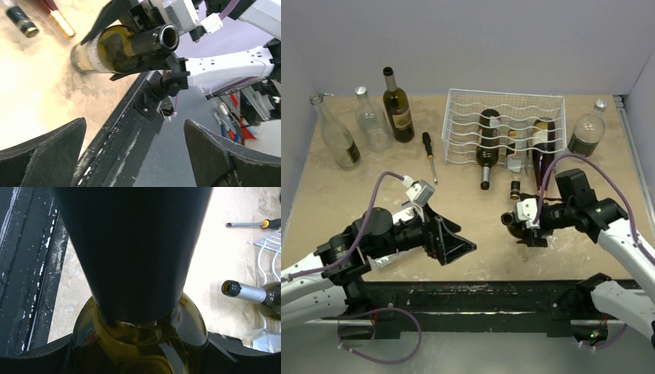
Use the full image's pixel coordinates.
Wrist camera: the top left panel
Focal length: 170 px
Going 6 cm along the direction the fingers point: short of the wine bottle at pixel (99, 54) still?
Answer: yes
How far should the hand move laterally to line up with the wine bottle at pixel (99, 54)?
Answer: My estimate is 5.7 cm left.
